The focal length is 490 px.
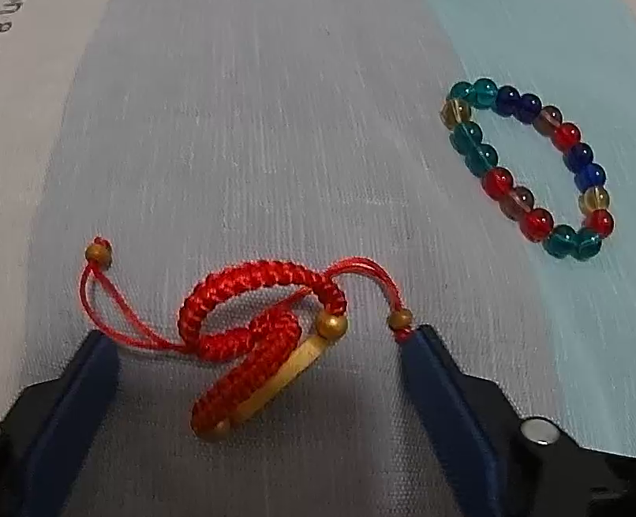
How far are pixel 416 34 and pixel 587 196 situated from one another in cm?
9.3

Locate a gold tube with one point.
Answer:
(286,376)

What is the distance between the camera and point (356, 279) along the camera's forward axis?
0.130m

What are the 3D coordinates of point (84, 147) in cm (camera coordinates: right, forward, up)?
(-7.4, 13.8, 3.5)

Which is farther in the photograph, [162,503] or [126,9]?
[126,9]

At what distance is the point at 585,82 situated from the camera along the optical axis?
181 mm

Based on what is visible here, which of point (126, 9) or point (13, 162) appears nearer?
point (13, 162)

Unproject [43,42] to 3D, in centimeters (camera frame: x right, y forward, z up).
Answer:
(-11.0, 16.0, 8.7)

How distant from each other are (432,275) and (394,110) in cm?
6.1

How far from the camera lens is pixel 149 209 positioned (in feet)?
0.433

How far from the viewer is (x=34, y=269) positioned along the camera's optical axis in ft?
0.392

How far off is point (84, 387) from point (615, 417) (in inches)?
5.62

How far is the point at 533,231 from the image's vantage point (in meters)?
0.142

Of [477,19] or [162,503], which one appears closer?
[162,503]

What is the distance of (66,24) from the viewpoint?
0.543 feet

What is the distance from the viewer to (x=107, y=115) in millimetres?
145

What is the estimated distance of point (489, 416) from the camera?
0.083 m

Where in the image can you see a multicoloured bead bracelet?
[529, 166]

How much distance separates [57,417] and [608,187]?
183 millimetres
